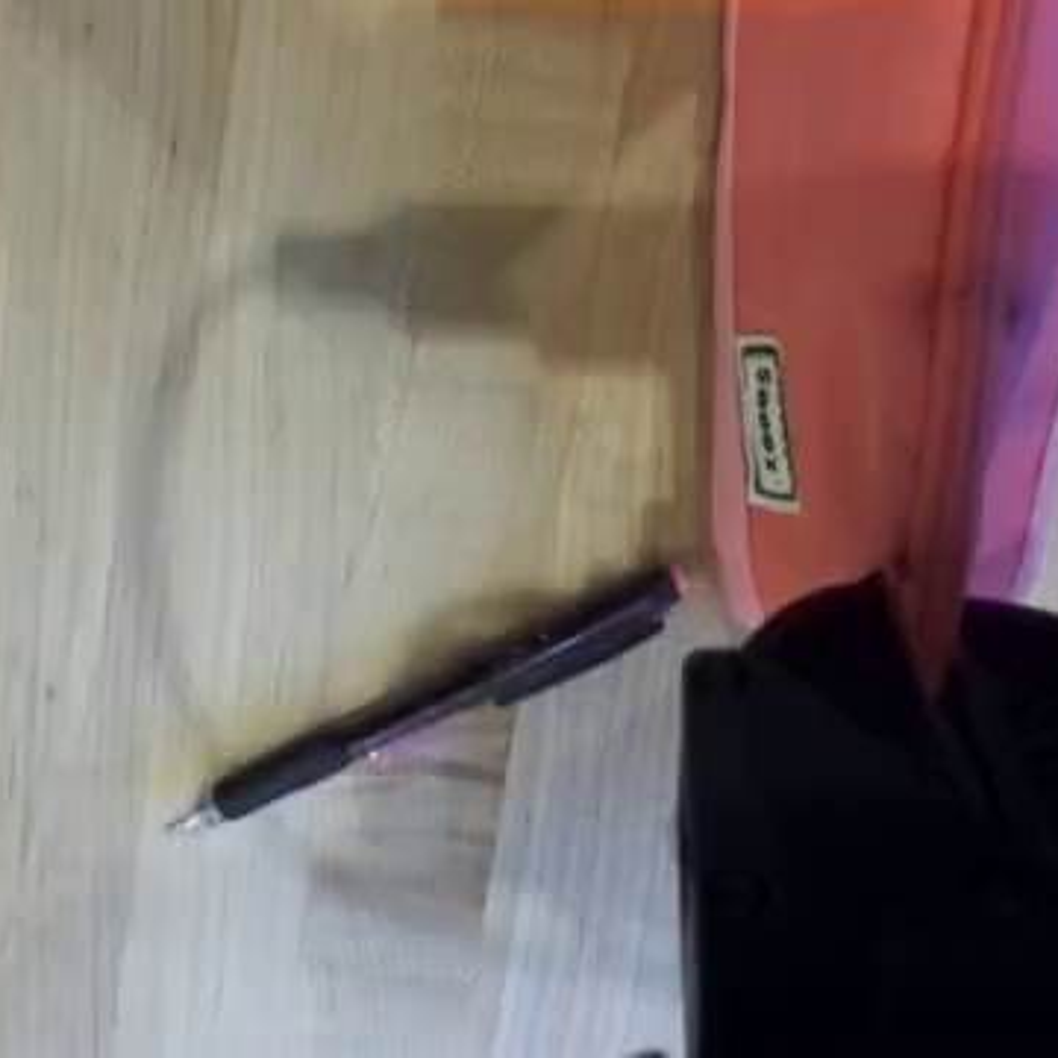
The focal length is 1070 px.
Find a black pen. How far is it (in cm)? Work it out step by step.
Location: (536, 659)
Opposite edges: (176, 832), (681, 587)
Span in pixels = √((681 - 176)² + (832 - 587)²) = 561 px
Actual span ≈ 14.6 cm
Distance = focal length · actual span / span in pixels = 1070 · 14.6 / 561 = 27.8 cm
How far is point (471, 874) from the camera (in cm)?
28.1
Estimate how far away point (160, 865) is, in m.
0.279
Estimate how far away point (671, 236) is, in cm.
26.2
